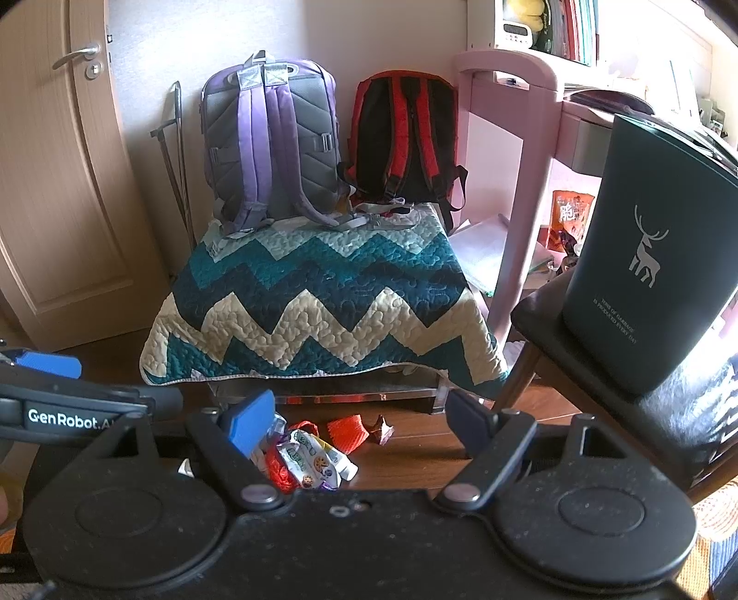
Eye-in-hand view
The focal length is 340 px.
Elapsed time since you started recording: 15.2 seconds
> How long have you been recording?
15.2 seconds
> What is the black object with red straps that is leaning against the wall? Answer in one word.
Backpack
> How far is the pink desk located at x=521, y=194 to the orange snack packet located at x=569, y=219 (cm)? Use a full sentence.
The Euclidean distance from the pink desk located at x=521, y=194 to the orange snack packet located at x=569, y=219 measures 53.6 cm.
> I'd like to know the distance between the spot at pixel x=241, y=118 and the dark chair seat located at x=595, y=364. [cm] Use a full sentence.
In the real scene, the spot at pixel x=241, y=118 and the dark chair seat located at x=595, y=364 are separated by 74.0 cm, point to point.
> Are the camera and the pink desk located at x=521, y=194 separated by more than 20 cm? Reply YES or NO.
YES
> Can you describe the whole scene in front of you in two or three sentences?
I'm looking at a room with a wooden door on the left and a pink desk on the right, with two backpacks resting on a zigzag-patterned cloth between them. A dark green bin stands on a dark chair to the right. Some crumpled, colourful wrappers lie on the wooden floor just beyond my gripper.
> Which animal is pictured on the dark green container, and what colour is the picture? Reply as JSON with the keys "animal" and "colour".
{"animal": "deer", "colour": "white"}
